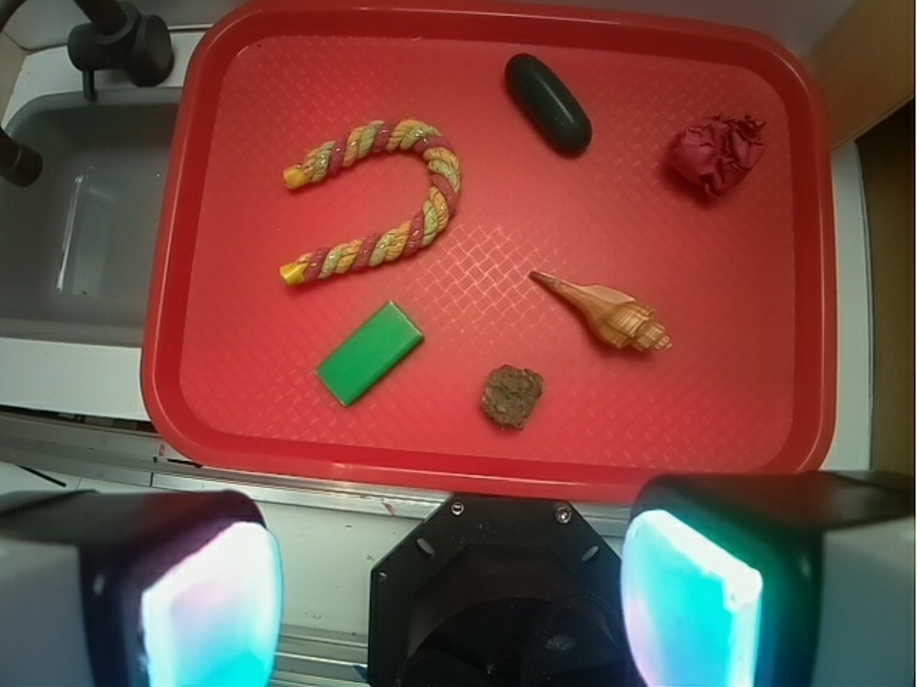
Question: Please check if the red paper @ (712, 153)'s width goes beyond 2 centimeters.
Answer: Yes

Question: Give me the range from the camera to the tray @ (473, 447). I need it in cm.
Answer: Around 28.1 centimeters

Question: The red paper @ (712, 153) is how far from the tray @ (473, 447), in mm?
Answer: Around 222 millimeters

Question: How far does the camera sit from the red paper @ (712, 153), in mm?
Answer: Around 264 millimeters

